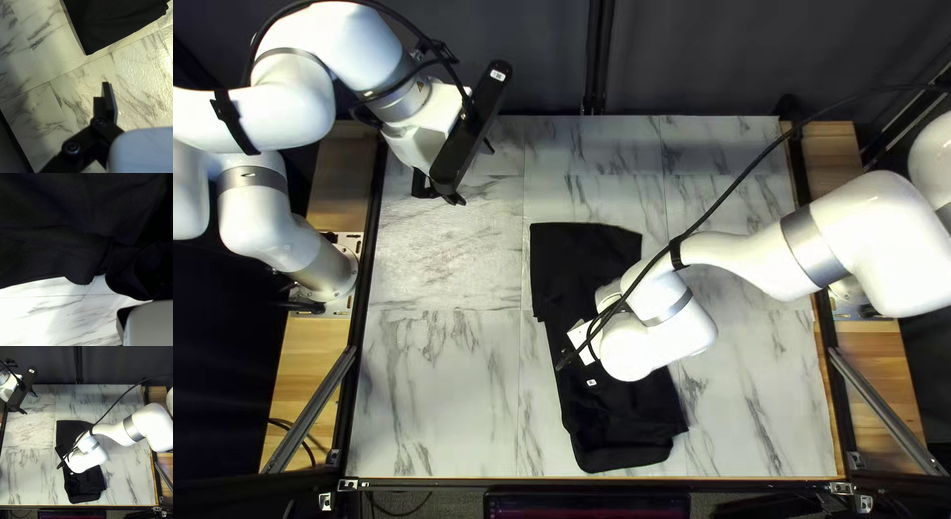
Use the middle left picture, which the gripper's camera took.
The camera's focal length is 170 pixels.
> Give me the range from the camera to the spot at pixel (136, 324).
0.066 m from the camera.
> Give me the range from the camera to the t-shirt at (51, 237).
0.124 m from the camera.
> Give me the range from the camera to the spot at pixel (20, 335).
0.253 m from the camera.
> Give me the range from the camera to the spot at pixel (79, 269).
0.155 m from the camera.
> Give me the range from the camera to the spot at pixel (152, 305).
0.072 m from the camera.
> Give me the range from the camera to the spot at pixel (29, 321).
0.233 m from the camera.
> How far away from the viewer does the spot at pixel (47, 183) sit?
About 0.082 m from the camera.
